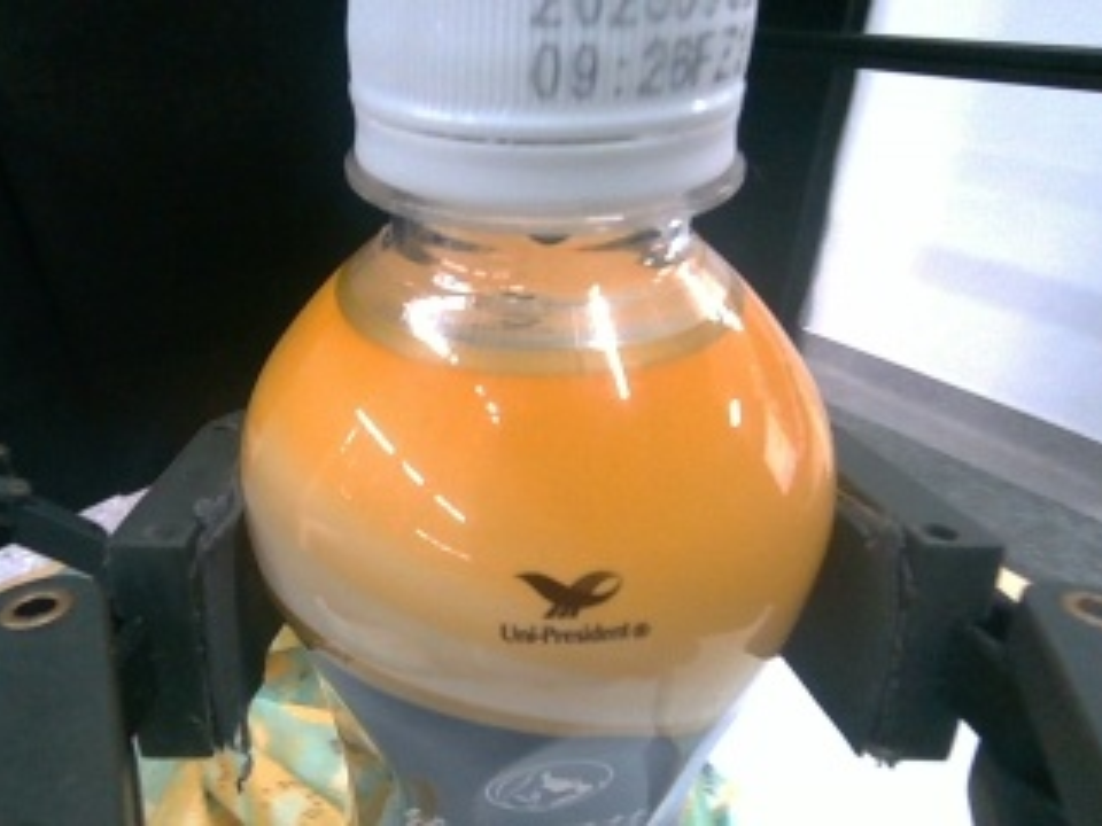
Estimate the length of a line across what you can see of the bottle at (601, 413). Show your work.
True size: about 5.9 cm
Endpoints: (249, 413), (824, 413)
Size in pixels = 824 - 249 = 575 px
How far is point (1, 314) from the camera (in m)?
1.041
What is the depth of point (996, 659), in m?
0.066
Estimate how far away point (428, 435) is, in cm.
6.5
